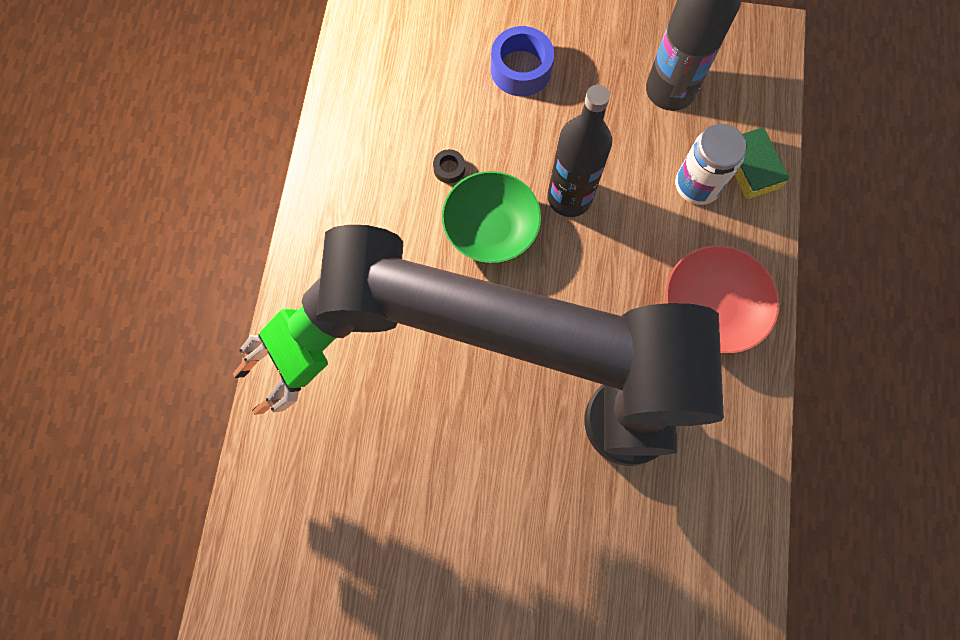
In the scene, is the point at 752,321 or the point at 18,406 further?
the point at 18,406

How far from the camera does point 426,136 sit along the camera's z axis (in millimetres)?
1302

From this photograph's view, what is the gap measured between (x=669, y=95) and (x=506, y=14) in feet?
1.087

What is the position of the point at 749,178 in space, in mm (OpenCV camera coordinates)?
(437, -229, 1245)

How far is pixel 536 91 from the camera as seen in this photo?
1.322 m

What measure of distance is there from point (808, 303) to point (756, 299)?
1080 millimetres

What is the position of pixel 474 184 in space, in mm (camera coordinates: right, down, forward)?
(-9, -220, 1247)

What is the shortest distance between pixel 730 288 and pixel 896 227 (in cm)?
131.7

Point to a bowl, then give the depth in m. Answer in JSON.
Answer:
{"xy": [491, 216], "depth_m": 1.258}

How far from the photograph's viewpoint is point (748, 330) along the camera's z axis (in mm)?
1197

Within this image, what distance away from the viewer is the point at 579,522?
44.45 inches

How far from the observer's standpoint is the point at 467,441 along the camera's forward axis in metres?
1.161

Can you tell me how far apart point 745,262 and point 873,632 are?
1.271 metres

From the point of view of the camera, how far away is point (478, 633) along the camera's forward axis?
3.563 feet

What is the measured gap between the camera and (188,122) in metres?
2.315

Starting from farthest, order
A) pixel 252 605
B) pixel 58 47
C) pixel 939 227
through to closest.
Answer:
pixel 58 47 → pixel 939 227 → pixel 252 605

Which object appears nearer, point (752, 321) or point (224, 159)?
point (752, 321)

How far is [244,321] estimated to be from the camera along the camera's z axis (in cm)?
214.4
